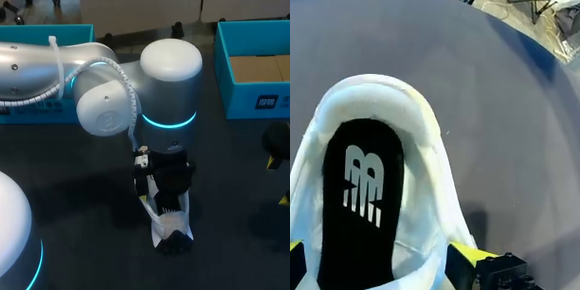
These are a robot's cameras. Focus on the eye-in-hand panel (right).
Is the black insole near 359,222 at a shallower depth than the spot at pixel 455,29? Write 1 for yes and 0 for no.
1

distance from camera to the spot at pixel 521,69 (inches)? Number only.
10.6

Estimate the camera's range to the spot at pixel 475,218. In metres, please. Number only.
0.203

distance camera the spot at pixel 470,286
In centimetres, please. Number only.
7.0

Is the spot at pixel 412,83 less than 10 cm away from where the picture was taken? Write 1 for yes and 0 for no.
0

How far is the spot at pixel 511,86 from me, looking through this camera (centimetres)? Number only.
25.2

